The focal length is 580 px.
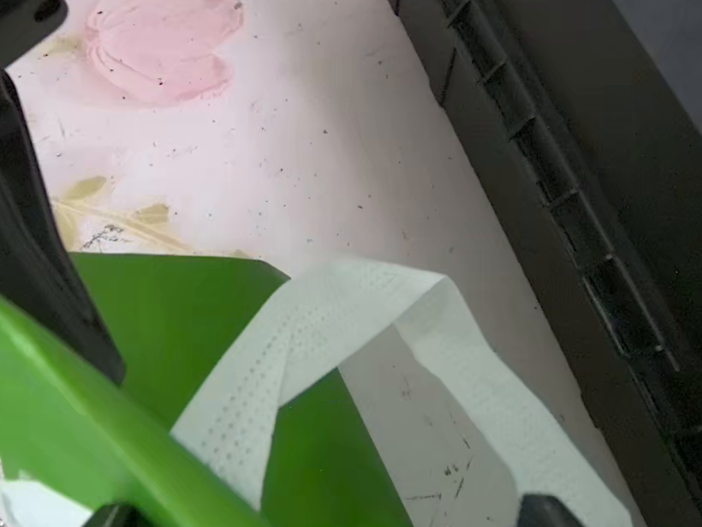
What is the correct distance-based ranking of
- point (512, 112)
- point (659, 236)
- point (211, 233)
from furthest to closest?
point (211, 233)
point (512, 112)
point (659, 236)

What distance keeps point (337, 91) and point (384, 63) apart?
0.117ft

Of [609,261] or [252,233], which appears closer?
[609,261]

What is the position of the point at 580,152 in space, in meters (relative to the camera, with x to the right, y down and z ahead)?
(0.087, -0.041, 0.222)

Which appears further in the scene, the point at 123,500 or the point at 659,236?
the point at 659,236

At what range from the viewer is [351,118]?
1.153 feet

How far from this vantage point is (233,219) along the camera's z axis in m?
0.331

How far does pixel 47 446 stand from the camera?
0.292 feet

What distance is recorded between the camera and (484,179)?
1.067ft

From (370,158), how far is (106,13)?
20.4 centimetres

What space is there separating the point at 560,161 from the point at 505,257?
11.1 centimetres

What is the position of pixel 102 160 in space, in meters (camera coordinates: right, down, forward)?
(-0.152, -0.059, 0.339)

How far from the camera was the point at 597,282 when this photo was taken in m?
0.221

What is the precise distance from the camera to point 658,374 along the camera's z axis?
0.694 feet

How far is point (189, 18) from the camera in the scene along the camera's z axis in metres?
0.369

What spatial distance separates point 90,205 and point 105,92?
0.072m

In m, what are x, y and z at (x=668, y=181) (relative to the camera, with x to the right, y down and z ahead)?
(0.100, -0.025, 0.186)

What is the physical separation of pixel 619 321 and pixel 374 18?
245 mm

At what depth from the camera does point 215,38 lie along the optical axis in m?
0.365

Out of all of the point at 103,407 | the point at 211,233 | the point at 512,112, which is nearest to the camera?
the point at 103,407

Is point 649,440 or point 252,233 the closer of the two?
point 649,440

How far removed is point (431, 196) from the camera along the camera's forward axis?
1.111 ft

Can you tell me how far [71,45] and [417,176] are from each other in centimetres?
24.1
